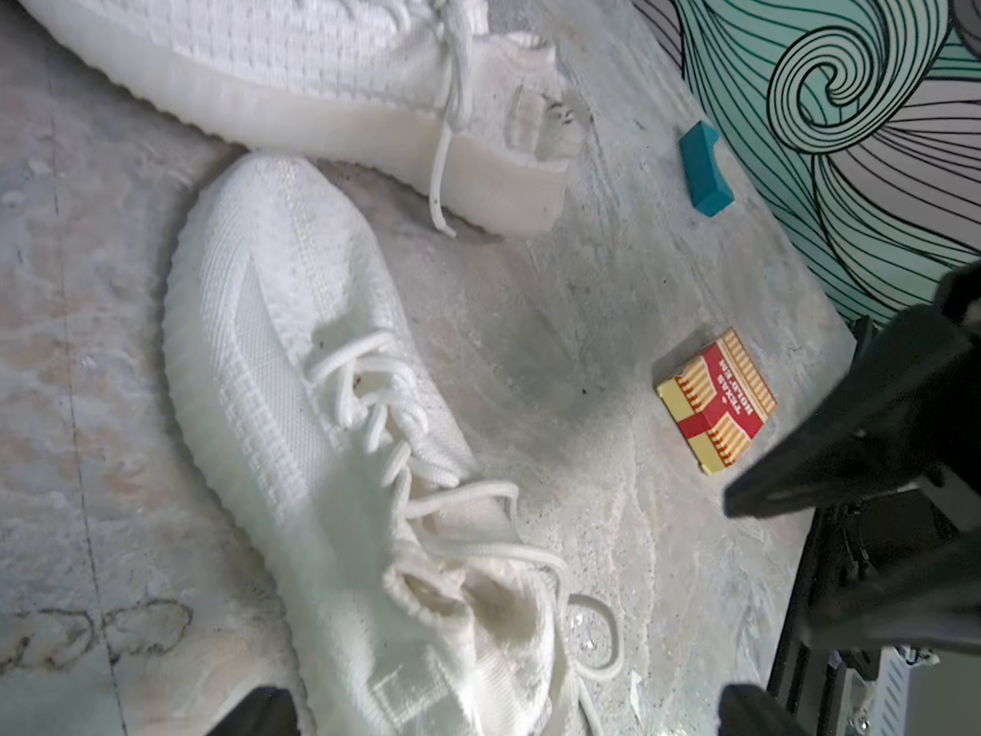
Q1. Say whether the arm needs to shift left or right to align with the red-and-yellow box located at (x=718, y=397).
A1. I'm going with right.

Q2. Estimate how much forward motion is left before the fingertips draw even with the red-and-yellow box. Report lengths in mm.
A2. 258 millimeters ahead.

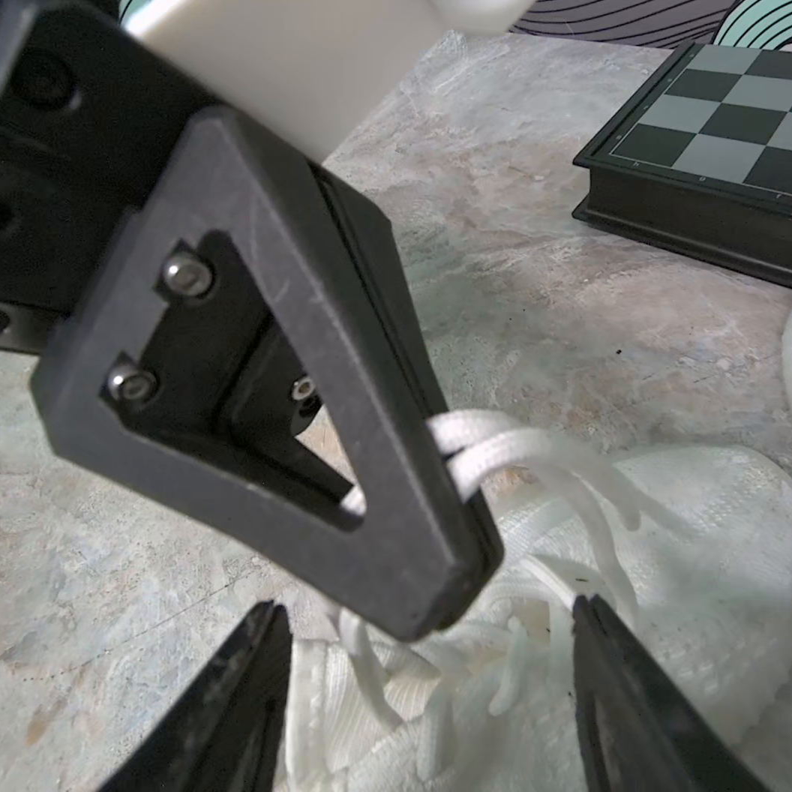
Q3. Say whether the arm needs to shift left or right to align with the black-and-grey folding chessboard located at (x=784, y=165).
A3. I'm going with right.

Q4. Estimate how much forward motion is left before the fingertips draw even with the black-and-grey folding chessboard. Report lengths in mm.
A4. 207 millimeters ahead.

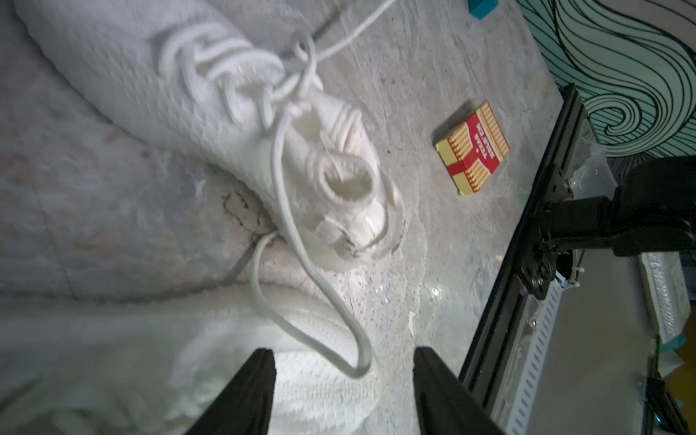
Q5. Say whether the arm needs to shift left or right to align with the shoe located at (x=85, y=346).
A5. I'm going with left.

Q6. Estimate how much forward motion is left before the fingertips draw even with the shoe located at (x=85, y=346). Report lengths in mm.
A6. 13 millimeters ahead.

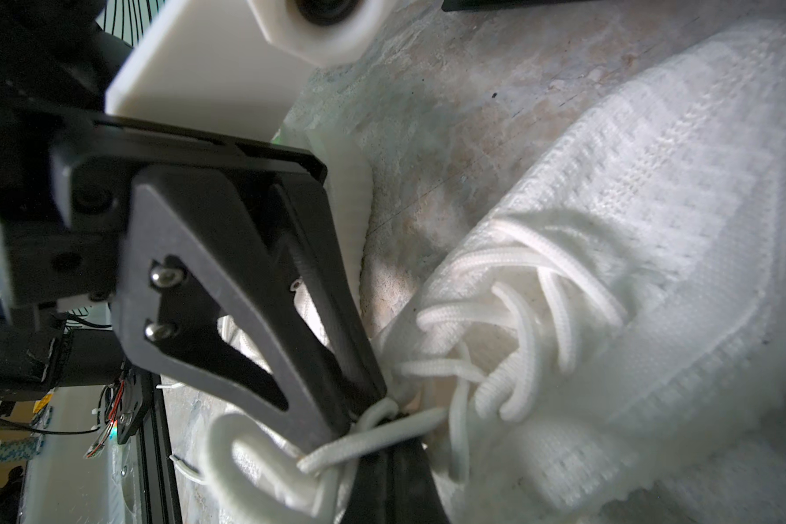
Q7. Say whether the arm needs to shift left or right to align with the shoe located at (x=652, y=344).
A7. I'm going with right.

